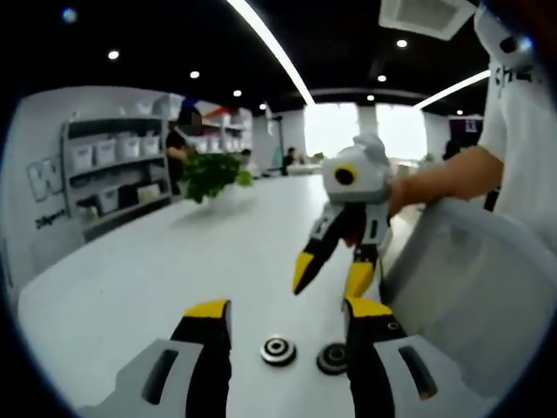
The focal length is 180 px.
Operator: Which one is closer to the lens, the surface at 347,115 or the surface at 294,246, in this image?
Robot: the surface at 294,246
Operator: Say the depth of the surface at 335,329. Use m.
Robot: approximately 0.215 m
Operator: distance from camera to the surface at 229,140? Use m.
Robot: approximately 3.544 m
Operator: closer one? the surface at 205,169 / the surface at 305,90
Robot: the surface at 205,169
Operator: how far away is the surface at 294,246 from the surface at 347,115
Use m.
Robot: approximately 4.853 m
